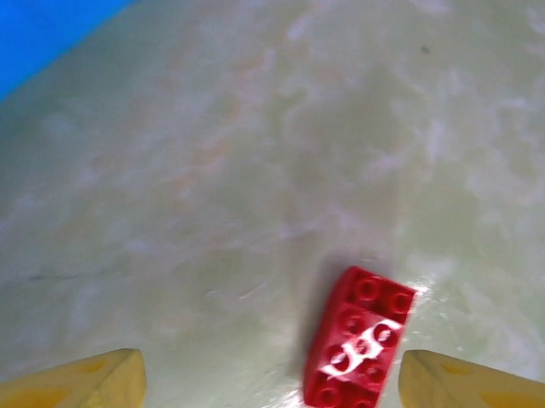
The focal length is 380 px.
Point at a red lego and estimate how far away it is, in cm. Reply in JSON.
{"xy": [359, 333], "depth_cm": 16.0}
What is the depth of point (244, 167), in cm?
18.0
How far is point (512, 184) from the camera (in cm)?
19.3
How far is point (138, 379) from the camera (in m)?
0.091
